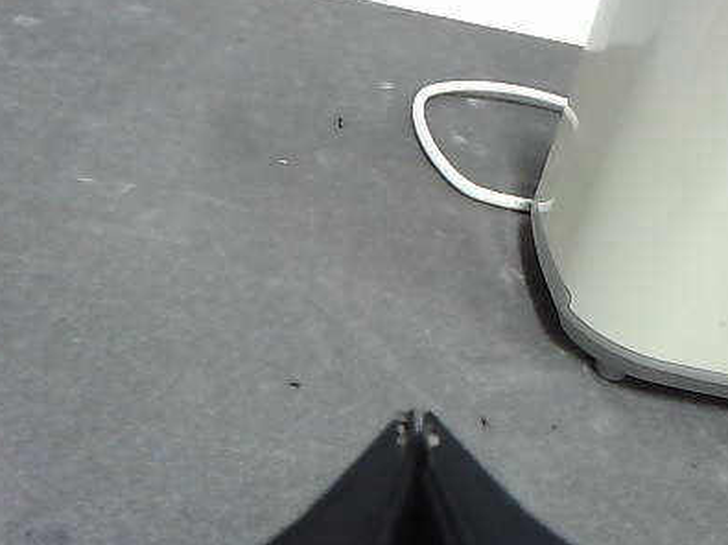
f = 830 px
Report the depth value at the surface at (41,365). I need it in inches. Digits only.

12.0

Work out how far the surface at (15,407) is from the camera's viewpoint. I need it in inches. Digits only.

11.2

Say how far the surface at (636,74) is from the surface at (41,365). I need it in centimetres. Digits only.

23.9

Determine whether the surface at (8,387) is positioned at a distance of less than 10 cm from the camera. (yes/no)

no

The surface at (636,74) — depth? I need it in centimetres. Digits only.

30.4

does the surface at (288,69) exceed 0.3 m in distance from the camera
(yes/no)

yes

